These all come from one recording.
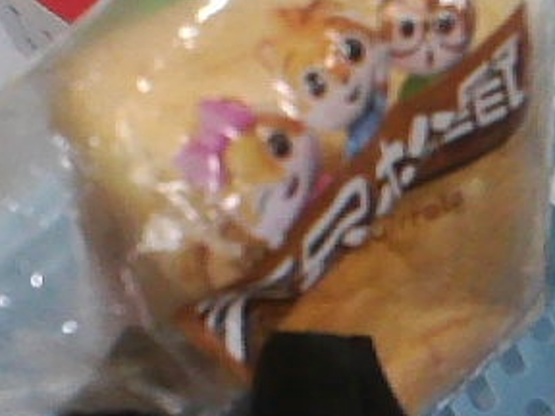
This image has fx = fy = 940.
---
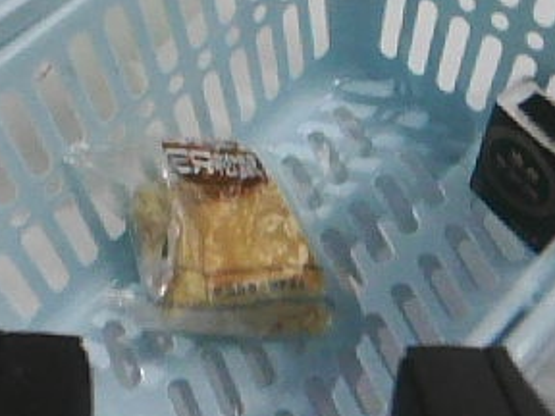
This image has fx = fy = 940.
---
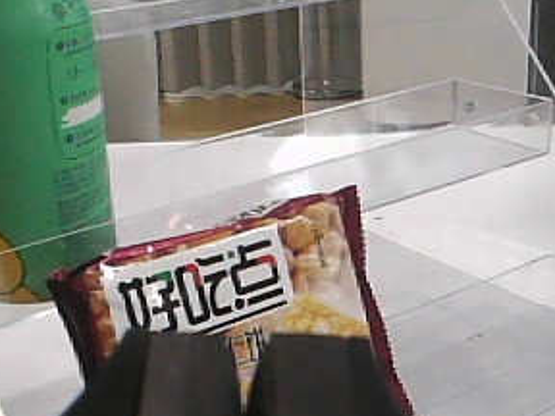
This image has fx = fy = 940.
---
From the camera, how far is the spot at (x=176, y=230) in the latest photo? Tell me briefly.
39.4 cm, roughly.

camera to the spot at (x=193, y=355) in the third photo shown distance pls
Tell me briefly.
Estimated at 11.0 cm.

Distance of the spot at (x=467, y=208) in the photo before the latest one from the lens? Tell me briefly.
Estimated at 49.1 cm.

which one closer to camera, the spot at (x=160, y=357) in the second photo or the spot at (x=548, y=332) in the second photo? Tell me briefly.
The spot at (x=548, y=332) in the second photo, by the look of it.

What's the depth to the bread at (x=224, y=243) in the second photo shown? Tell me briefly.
41.8 cm from the camera.

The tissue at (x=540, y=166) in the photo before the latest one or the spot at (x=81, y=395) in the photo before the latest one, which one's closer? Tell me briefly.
The spot at (x=81, y=395) in the photo before the latest one sits closer.

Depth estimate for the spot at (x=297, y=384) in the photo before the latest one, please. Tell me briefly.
Depth: 44.9 cm.

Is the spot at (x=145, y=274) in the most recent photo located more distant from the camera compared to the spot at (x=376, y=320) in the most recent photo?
no

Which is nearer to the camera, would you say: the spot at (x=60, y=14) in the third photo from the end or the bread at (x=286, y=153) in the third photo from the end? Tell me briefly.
The bread at (x=286, y=153) in the third photo from the end is closest.

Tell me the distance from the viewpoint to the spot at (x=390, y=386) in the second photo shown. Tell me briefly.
Roughly 44.7 cm.

